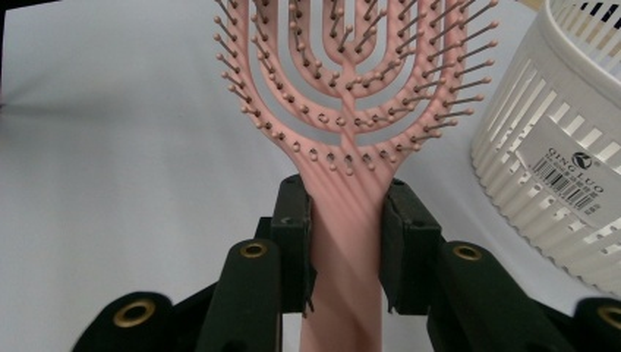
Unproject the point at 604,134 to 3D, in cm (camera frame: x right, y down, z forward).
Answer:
(11.6, -1.6, 12.5)

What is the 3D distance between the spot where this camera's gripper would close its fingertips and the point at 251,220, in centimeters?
9.8

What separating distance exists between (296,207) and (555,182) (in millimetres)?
140

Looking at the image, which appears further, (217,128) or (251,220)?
(217,128)

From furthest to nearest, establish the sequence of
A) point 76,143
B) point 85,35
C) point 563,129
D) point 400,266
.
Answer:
point 85,35
point 76,143
point 563,129
point 400,266

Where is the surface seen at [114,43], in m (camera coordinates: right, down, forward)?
(-0.186, -0.126, 0.301)

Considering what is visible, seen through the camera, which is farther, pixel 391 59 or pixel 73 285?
pixel 73 285

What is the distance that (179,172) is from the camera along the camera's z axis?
0.217 meters

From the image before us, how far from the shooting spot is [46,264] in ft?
0.588

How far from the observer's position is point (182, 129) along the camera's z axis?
0.239 m

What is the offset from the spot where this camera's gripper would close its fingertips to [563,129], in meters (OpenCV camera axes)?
(0.103, -0.027, 0.027)

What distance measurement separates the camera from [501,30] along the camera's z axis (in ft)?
1.049

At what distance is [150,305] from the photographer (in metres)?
0.057

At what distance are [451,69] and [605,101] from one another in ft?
0.308

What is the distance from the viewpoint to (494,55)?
0.297 m

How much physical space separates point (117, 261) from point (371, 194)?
16.6 cm

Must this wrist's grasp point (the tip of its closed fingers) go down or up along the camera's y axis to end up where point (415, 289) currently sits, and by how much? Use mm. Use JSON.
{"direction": "down", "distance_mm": 19}

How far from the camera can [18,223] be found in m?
0.193

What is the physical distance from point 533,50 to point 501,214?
9.8 centimetres

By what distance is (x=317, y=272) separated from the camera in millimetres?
86

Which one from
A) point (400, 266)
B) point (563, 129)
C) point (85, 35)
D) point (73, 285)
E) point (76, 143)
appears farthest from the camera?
point (85, 35)

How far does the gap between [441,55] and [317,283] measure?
6.7cm

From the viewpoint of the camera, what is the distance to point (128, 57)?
11.36 inches

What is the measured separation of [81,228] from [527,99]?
25.9 centimetres

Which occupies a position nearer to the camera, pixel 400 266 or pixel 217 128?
pixel 400 266

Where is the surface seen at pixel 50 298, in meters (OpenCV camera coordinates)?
(-0.139, 0.066, 0.169)

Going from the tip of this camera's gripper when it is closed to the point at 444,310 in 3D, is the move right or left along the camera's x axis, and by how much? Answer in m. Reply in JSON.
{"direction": "right", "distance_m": 0.019}
